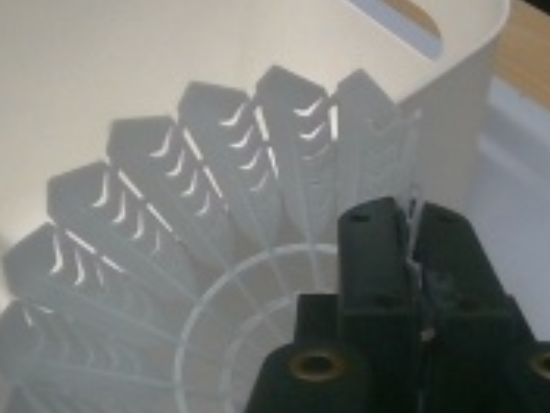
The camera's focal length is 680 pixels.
3D distance between point (167, 39) and point (98, 86) (cm) = 4
point (545, 305) camera distance (cm) = 32
estimated depth of point (529, 1) (cm) = 139
depth to point (4, 95) (cm) = 34
